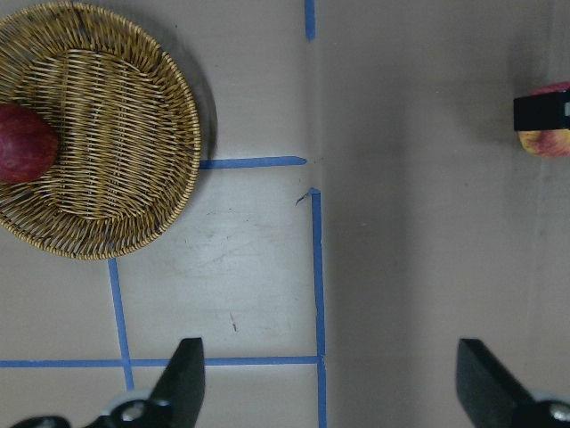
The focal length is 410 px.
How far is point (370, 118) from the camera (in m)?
0.429
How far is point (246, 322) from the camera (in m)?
0.482
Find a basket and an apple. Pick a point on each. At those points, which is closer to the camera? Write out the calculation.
Basket: pixel (116, 98), depth ≈ 42.9 cm
Apple: pixel (28, 140), depth ≈ 38.5 cm
Depths: 38.5 < 42.9
Closer: apple
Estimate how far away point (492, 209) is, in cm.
44.4
